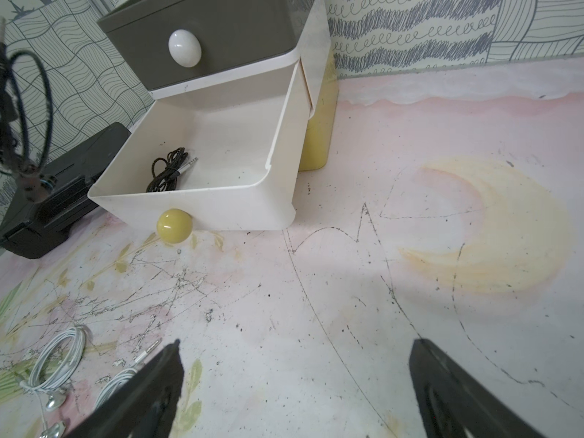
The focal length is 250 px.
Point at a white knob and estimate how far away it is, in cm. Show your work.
Position in the image: (185, 47)
Edges: (172, 56), (197, 40)
Apparent size = sqrt((197 - 172)^2 + (56 - 40)^2) = 30 px
Actual size ≈ 2.8 cm
Depth = focal length * actual size / apparent size = 250 * 2.8 / 30 = 23.3 cm
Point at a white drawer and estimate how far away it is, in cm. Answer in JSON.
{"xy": [238, 122], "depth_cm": 32.0}
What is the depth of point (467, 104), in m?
0.330
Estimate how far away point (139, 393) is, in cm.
7.0
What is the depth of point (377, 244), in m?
0.256
